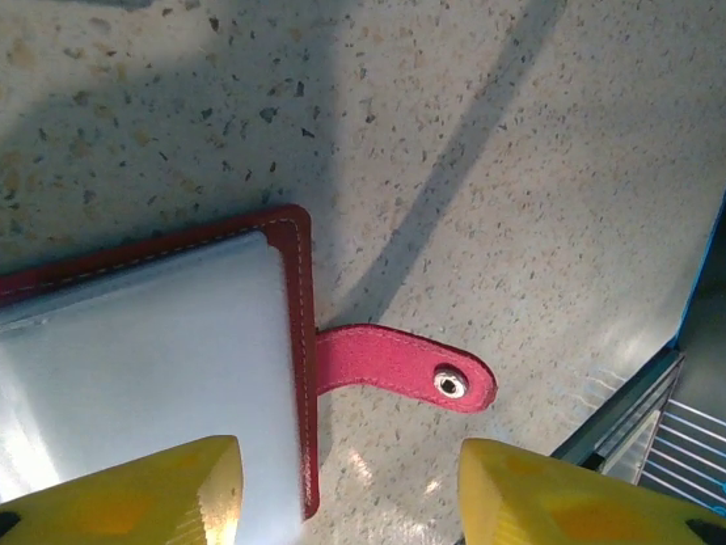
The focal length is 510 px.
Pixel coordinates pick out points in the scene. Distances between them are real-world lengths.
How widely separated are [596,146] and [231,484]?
22.2 centimetres

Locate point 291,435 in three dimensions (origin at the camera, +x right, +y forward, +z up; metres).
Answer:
(-0.019, 0.135, -0.044)

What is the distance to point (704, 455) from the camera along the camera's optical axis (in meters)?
0.579

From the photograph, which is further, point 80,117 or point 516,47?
point 516,47

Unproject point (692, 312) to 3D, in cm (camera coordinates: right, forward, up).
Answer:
(35.5, 56.0, -4.3)

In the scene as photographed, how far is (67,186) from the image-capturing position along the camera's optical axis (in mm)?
87

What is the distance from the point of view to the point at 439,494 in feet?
0.797

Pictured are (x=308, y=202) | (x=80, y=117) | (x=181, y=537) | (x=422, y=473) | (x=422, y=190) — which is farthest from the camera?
(x=422, y=473)

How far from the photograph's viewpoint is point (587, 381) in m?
0.358

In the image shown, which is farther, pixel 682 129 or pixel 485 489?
pixel 682 129

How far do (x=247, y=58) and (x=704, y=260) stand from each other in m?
0.574

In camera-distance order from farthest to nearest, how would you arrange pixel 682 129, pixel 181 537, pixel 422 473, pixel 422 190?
pixel 682 129, pixel 422 473, pixel 422 190, pixel 181 537

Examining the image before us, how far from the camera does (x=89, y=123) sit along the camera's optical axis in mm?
87

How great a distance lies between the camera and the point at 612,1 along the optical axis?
20.5 cm

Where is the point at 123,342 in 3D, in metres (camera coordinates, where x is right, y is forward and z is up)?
(-0.045, 0.093, -0.013)

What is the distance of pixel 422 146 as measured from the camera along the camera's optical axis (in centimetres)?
15.2

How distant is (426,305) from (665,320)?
382mm

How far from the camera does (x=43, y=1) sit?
0.251ft

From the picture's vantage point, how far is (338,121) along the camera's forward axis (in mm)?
126

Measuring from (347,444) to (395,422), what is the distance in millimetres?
25

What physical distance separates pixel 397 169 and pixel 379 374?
0.197ft

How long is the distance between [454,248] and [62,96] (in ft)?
0.427

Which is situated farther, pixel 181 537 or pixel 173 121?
pixel 173 121
